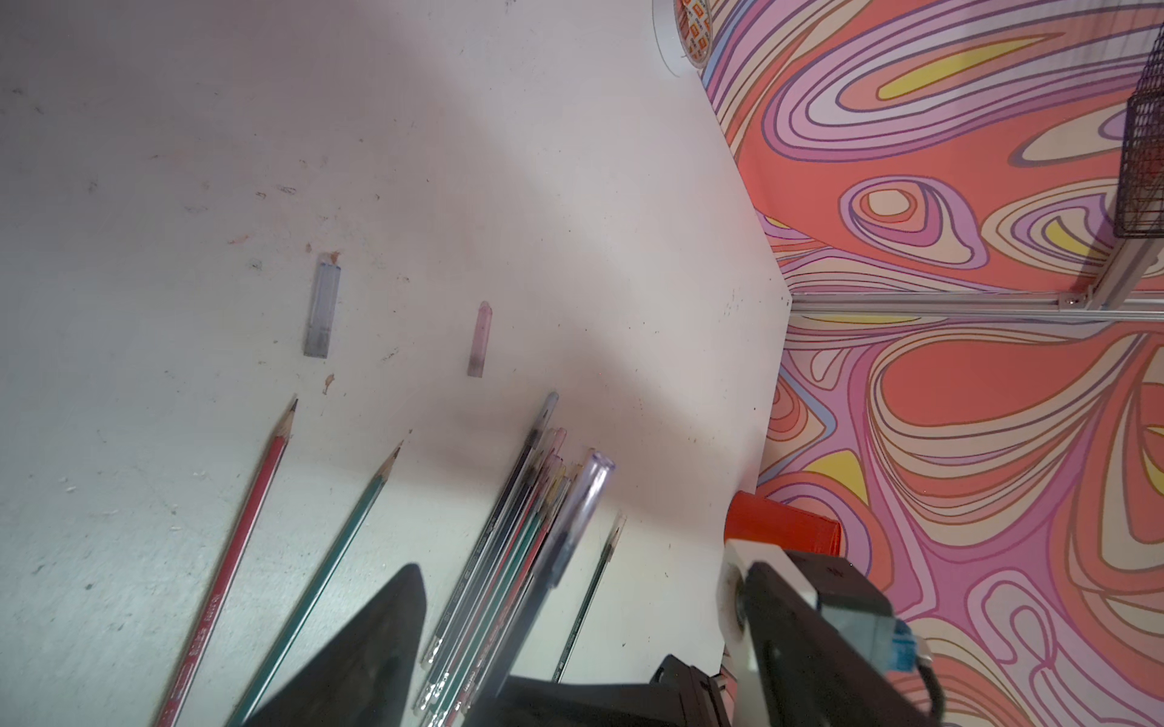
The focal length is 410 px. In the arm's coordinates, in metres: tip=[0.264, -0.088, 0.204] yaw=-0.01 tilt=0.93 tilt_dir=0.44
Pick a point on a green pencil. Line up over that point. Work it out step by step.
Green pencil: at (337, 549)
Going straight down, the gripper lands at: (308, 433)
Error right in the picture ≈ 0.010 m
Error up in the picture ≈ -0.065 m
Picture right, in the arm's axes = (cos(yaw), sin(yaw)) = (cos(-0.01), sin(-0.01)) = (1.000, -0.010)
Picture up, in the arm's axes = (-sin(yaw), cos(yaw)) = (0.010, 1.000)
Move = error right × picture right + error up × picture up = 0.010 × (1.000, -0.010) + (-0.065) × (0.010, 1.000) = (0.009, -0.065) m
New position = tip + move = (0.264, -0.088) + (0.009, -0.065) = (0.273, -0.153) m
Distance to move = √(0.009² + (-0.065)²) = 0.066 m
Lined up before the move (within 0.02 m)? 0.066 ≥ 0.02, so no
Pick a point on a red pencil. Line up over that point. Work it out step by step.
Red pencil: at (239, 544)
Going straight down, the gripper lands at: (308, 433)
Error right in the picture ≈ -0.033 m
Error up in the picture ≈ -0.044 m
Picture right, in the arm's axes = (cos(yaw), sin(yaw)) = (cos(-0.01), sin(-0.01)) = (1.000, -0.010)
Picture up, in the arm's axes = (-sin(yaw), cos(yaw)) = (0.010, 1.000)
Move = error right × picture right + error up × picture up = -0.033 × (1.000, -0.010) + (-0.044) × (0.010, 1.000) = (-0.033, -0.044) m
New position = tip + move = (0.264, -0.088) + (-0.033, -0.044) = (0.231, -0.132) m
Distance to move = √((-0.033)² + (-0.044)²) = 0.055 m
Lined up before the move (within 0.02 m)? 0.055 ≥ 0.02, so no
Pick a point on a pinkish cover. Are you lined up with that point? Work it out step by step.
Pinkish cover: at (480, 340)
Going straight down, the gripper lands at: (308, 433)
Error right in the picture ≈ 0.109 m
Error up in the picture ≈ 0.040 m
Picture right, in the arm's axes = (cos(yaw), sin(yaw)) = (cos(-0.01), sin(-0.01)) = (1.000, -0.010)
Picture up, in the arm's axes = (-sin(yaw), cos(yaw)) = (0.010, 1.000)
Move = error right × picture right + error up × picture up = 0.109 × (1.000, -0.010) + 0.040 × (0.010, 1.000) = (0.109, 0.039) m
New position = tip + move = (0.264, -0.088) + (0.109, 0.039) = (0.373, -0.049) m
Distance to move = √(0.109² + 0.039²) = 0.116 m
Lined up (within 0.02 m)? 0.116 ≥ 0.02, so no
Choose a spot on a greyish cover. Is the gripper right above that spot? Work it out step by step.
Greyish cover: at (322, 304)
Going straight down, the gripper lands at: (308, 433)
Error right in the picture ≈ 0.010 m
Error up in the picture ≈ 0.064 m
Picture right, in the arm's axes = (cos(yaw), sin(yaw)) = (cos(-0.01), sin(-0.01)) = (1.000, -0.010)
Picture up, in the arm's axes = (-sin(yaw), cos(yaw)) = (0.010, 1.000)
Move = error right × picture right + error up × picture up = 0.010 × (1.000, -0.010) + 0.064 × (0.010, 1.000) = (0.011, 0.064) m
New position = tip + move = (0.264, -0.088) + (0.011, 0.064) = (0.275, -0.024) m
Distance to move = √(0.011² + 0.064²) = 0.065 m
Lined up (within 0.02 m)? 0.065 ≥ 0.02, so no
